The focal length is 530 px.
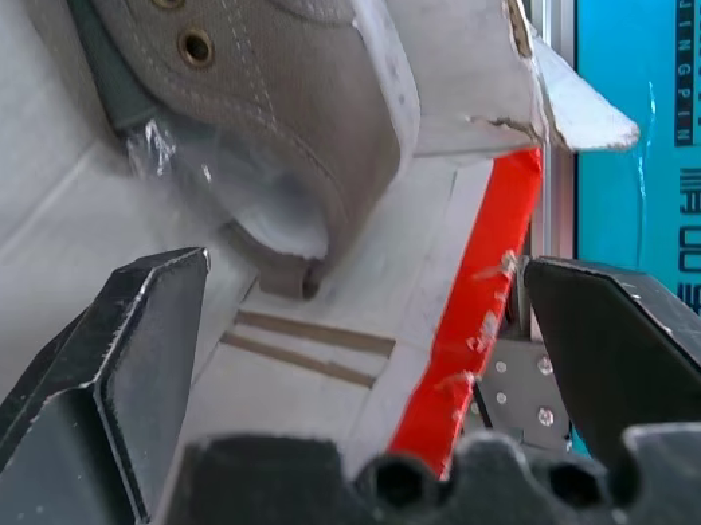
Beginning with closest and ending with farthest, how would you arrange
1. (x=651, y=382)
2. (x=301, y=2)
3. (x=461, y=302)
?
1. (x=651, y=382)
2. (x=301, y=2)
3. (x=461, y=302)

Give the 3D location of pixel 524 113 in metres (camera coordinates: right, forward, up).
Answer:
(0.044, 0.134, 0.038)

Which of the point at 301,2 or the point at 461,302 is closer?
the point at 301,2

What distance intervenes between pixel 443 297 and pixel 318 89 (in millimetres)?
60

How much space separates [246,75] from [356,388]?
0.077 metres

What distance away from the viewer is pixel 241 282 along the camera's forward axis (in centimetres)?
16.0

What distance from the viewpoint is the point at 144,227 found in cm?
13.5

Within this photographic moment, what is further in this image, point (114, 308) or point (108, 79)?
point (108, 79)

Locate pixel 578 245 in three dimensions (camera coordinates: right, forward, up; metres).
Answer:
(0.104, 0.245, 0.008)

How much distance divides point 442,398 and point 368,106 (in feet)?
0.219

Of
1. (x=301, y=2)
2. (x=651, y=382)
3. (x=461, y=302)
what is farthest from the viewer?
(x=461, y=302)

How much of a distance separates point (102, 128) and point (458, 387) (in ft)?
0.341

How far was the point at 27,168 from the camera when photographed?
11.3 cm

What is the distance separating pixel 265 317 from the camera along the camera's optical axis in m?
0.156

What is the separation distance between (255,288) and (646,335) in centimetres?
11.5

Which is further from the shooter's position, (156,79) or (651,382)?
(156,79)

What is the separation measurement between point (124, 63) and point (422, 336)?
94mm

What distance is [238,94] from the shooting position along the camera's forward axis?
4.34 inches

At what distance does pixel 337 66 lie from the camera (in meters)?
0.105

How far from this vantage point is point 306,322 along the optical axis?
0.490 ft

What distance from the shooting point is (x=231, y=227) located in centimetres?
15.2

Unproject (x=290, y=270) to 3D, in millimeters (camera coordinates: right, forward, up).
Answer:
(-17, 154, -2)

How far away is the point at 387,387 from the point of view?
0.129 meters
